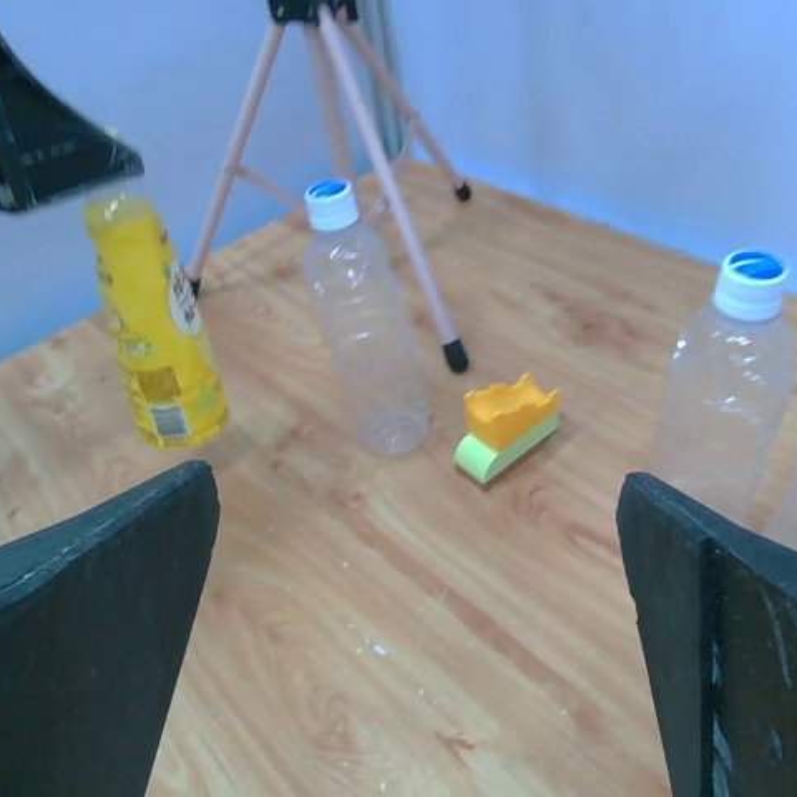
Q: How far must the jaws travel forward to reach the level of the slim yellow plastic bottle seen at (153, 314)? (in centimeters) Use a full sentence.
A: The along-axis distance from the fingertips to the slim yellow plastic bottle seen at (153, 314) works out to 24.0 cm.
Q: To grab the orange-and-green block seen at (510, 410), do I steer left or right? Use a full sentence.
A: Aligning the TCP with the orange-and-green block seen at (510, 410) requires a shift to the right.
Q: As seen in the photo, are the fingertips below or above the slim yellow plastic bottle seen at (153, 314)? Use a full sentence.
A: The fingertips appear below the slim yellow plastic bottle seen at (153, 314) in the photo.
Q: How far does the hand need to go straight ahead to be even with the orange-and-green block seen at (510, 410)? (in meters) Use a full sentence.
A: The along-axis distance from the fingertips to the orange-and-green block seen at (510, 410) works out to 0.228 m.
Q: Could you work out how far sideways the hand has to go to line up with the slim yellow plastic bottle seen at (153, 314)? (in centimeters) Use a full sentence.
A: Seen from the wrist camera, the slim yellow plastic bottle seen at (153, 314) is offset from the fingertips by 17.6 cm left.
